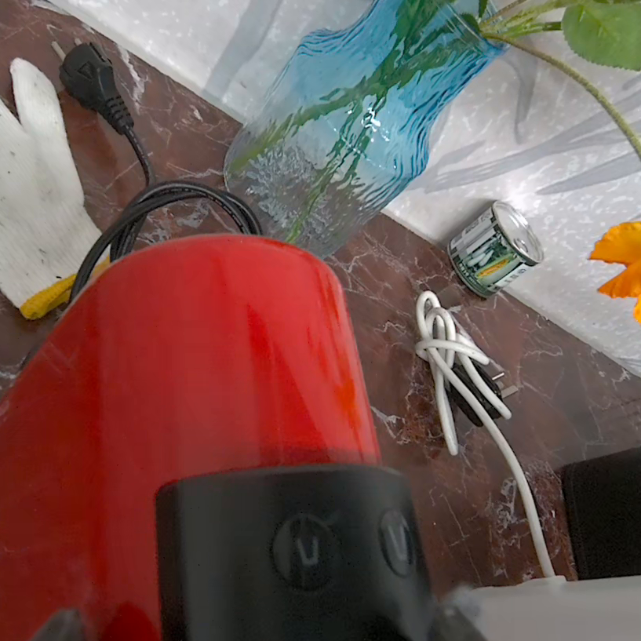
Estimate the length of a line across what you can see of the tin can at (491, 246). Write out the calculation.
Actual size ≈ 7.0 cm
Endpoints: (474, 220), (513, 279)
Apparent size = √((513 - 474)² + (279 - 220)²) = 71 px
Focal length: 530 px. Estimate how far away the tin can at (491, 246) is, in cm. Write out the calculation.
Distance from the camera = focal length × actual size / apparent size = 530 × 7.0 / 71 = 52.3 cm
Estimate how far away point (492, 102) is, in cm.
48.7
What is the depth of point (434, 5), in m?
0.307
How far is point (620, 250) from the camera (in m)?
0.227
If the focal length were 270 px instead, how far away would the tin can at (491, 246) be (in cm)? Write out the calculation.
Distance from the camera = focal length × actual size / apparent size = 270 × 7.0 / 71 = 26.6 cm
